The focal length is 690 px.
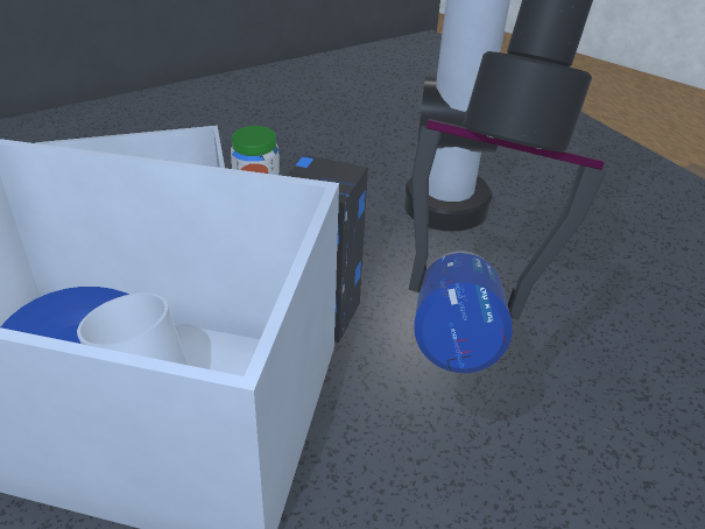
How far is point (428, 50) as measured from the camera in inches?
57.87

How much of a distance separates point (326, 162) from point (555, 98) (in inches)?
11.97

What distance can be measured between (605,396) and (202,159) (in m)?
0.642

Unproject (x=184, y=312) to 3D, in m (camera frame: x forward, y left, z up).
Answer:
(0.782, 0.194, -0.056)

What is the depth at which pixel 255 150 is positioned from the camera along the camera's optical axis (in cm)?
85.5

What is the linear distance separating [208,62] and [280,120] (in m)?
0.246

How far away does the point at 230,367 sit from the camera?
0.747 metres

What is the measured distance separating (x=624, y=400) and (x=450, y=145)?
1.213 ft

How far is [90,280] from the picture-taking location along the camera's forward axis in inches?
30.74

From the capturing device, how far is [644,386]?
29.91 inches

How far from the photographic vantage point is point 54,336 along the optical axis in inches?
27.45

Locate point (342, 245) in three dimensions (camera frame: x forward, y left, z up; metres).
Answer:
(0.700, 0.011, 0.020)

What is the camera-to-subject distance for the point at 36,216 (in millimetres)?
735

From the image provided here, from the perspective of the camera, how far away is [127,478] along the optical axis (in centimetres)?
54.8

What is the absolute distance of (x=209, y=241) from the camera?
2.319 feet

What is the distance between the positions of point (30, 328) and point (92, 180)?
16.8cm

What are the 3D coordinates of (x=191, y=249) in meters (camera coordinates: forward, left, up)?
(0.719, 0.171, 0.016)

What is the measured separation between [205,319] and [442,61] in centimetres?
42.2
